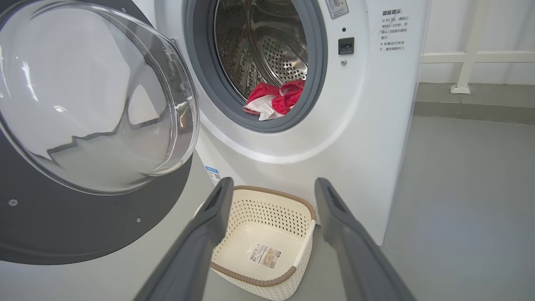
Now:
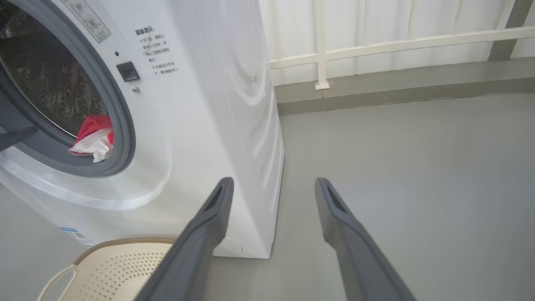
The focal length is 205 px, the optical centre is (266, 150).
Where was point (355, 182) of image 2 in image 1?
[490, 203]
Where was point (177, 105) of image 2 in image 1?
[384, 80]
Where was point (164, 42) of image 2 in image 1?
[405, 24]
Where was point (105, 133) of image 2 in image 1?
[270, 98]
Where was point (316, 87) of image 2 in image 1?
[452, 90]
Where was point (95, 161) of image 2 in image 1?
[260, 119]
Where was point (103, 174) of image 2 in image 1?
[264, 131]
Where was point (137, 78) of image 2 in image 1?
[351, 52]
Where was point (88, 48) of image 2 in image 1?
[318, 23]
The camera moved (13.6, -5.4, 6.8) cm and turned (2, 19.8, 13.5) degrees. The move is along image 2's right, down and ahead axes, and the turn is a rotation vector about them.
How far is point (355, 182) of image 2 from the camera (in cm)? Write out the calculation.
Match in image 1: (490, 203)
Lens distortion: too large to triangulate
Estimated depth ≈ 61.3 cm
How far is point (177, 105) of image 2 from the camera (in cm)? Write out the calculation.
Match in image 1: (384, 80)
Lens distortion: small
Corrected for the turn = (384, 80) rotated by (-2, -19.8, -13.5) degrees = (287, 80)
Disparity in x = 287 - 177 = 110 px
Pixels from centre = 287 - 266 = 21 px
Depth = (focal length · move right - pixels from centre · move ahead) / disparity = (205 · 13.6 - 21 · 6.8) / 110 = (2788 - 142.8) / 110 = 2645.2 / 110 = 24.0 cm
